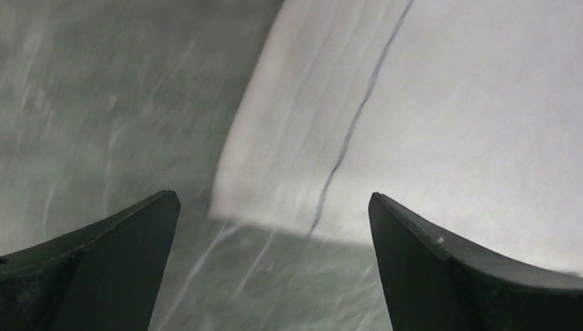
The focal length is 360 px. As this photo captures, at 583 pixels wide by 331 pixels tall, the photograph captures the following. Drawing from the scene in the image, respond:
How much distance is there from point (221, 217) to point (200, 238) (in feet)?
0.050

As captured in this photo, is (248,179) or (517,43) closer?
(248,179)

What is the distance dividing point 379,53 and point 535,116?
181 millimetres

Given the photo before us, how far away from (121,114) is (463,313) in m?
0.152

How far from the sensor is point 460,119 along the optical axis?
265 mm

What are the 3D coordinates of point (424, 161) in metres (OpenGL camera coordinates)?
(0.095, 0.003, -0.256)

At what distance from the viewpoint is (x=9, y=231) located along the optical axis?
150 mm

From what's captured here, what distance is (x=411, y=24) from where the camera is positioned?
22.7 cm

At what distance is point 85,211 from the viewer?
0.162 metres

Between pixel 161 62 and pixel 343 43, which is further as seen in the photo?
pixel 343 43

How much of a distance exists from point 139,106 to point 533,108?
310 mm

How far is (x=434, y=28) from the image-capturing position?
236mm

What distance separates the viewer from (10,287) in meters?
0.060

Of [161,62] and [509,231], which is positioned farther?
[509,231]

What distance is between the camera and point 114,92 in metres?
0.158

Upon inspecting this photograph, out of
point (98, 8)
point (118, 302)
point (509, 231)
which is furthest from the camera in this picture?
point (509, 231)

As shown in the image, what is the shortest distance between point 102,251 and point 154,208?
35mm

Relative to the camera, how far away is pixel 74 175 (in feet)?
0.516

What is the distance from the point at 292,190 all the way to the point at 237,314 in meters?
0.079

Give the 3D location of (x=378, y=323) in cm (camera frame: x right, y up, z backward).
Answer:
(6.4, -11.6, -26.7)

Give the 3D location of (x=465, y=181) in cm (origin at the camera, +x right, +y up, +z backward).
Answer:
(13.6, -1.3, -28.1)

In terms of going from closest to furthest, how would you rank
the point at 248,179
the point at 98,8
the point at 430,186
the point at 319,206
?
the point at 98,8, the point at 248,179, the point at 319,206, the point at 430,186

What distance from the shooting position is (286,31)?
0.620 feet
